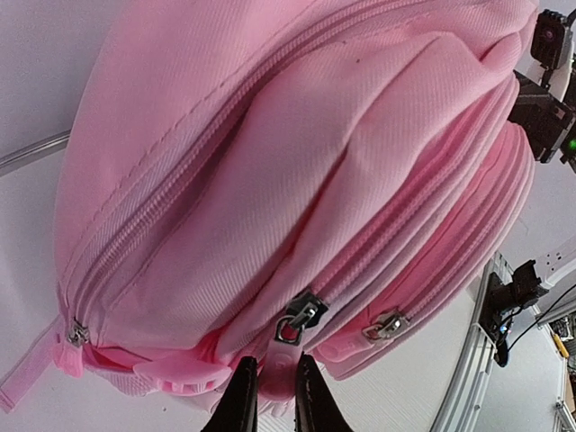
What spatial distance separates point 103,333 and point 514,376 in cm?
81.7

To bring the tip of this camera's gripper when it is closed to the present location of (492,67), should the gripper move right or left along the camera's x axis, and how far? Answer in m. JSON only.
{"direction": "right", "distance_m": 0.069}

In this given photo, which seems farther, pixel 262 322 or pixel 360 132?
pixel 262 322

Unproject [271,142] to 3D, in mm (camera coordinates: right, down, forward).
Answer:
(-2, -18, 78)

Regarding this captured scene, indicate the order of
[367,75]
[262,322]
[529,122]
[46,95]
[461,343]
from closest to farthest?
[367,75] → [262,322] → [529,122] → [46,95] → [461,343]

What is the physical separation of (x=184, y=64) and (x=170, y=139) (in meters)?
0.02

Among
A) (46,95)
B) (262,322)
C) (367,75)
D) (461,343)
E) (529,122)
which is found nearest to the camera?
(367,75)

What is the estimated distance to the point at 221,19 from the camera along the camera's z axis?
2.66 inches

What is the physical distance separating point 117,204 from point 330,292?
0.232 feet

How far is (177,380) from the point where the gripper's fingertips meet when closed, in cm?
5.0

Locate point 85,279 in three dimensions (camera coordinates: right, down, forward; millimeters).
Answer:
(-68, 24, 91)

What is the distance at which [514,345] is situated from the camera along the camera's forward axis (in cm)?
56.1

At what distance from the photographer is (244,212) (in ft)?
0.27

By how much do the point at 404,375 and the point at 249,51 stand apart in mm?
496

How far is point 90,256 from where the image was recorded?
0.287 ft

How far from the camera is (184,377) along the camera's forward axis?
109 mm

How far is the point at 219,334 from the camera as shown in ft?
0.35

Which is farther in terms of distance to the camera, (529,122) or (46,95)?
(46,95)

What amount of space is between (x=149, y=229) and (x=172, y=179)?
18 millimetres

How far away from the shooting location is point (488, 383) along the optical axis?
0.46 m

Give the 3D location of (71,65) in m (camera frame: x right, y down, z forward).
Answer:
(-0.289, -0.201, 0.323)

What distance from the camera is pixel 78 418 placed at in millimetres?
217

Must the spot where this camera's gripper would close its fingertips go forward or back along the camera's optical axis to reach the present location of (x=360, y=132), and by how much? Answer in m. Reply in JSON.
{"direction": "back", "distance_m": 0.019}

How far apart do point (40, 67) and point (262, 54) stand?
1.316ft

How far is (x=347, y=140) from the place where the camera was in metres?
0.07

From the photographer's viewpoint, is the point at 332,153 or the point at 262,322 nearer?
the point at 332,153

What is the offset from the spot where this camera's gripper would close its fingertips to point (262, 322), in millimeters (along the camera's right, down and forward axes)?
(-6, -15, 2)
